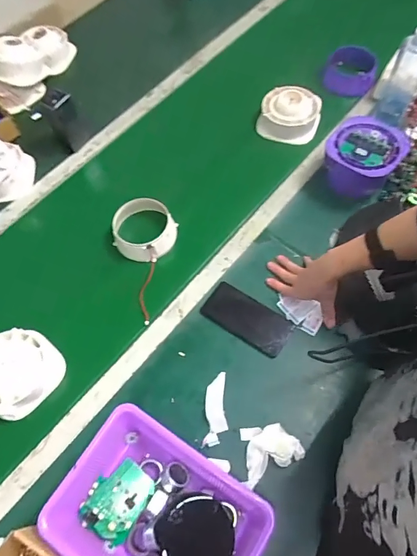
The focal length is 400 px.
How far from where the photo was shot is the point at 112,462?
0.607 meters

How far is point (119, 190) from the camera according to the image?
984 mm

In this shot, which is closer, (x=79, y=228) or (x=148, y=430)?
(x=148, y=430)

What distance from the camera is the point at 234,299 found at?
0.730 metres

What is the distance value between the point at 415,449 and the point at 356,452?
0.354 feet

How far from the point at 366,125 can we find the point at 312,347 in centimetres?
45.8

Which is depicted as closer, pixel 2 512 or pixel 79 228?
pixel 2 512

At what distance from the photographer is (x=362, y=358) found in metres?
0.655

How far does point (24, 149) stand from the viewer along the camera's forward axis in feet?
2.998

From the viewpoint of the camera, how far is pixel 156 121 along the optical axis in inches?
36.93

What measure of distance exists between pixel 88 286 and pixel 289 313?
0.654m

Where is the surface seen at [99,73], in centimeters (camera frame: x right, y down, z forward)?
(-37.9, -71.0, 137.8)

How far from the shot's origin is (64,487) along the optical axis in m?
0.554

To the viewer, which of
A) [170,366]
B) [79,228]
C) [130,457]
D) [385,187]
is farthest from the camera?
[79,228]

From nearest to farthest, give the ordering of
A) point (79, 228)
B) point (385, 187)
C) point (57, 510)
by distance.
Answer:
point (57, 510) < point (385, 187) < point (79, 228)

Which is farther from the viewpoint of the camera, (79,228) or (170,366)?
(79,228)

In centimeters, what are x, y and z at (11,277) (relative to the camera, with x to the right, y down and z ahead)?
(-52.2, -0.1, 105.3)

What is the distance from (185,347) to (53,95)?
610mm

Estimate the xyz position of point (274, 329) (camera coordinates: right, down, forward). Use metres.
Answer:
(0.117, 0.093, 0.708)

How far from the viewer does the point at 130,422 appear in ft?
1.965

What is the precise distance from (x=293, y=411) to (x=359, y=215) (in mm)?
391

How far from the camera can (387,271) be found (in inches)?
23.01

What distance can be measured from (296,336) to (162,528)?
0.361m
